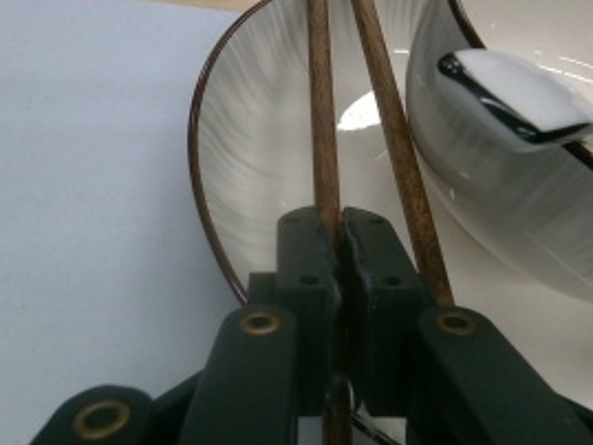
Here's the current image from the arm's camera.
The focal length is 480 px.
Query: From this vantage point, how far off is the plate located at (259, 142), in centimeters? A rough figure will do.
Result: 15 centimeters.
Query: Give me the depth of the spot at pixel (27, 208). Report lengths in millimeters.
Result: 135 millimeters.
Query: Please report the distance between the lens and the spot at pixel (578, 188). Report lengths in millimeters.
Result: 88 millimeters.
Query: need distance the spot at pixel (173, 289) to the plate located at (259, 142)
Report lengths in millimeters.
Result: 52 millimeters.
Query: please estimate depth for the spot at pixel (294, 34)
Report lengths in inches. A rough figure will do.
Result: 6 inches.
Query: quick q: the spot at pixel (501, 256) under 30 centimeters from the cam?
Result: Yep.
